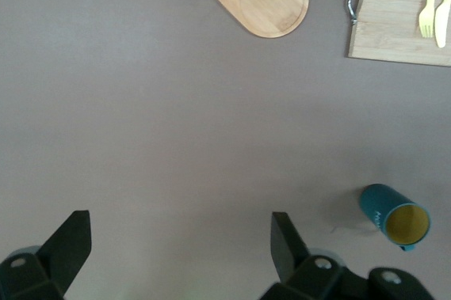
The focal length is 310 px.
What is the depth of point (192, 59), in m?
0.602
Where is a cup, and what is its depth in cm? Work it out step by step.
Location: (400, 218)
Endpoints: (381, 231), (405, 197)
Apparent size = sqrt((405 - 381)^2 + (231 - 197)^2) = 42 px
Actual size ≈ 7.4 cm
Depth = focal length * actual size / apparent size = 310 * 7.4 / 42 = 54.6 cm
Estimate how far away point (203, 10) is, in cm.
58.8
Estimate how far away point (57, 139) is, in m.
0.634
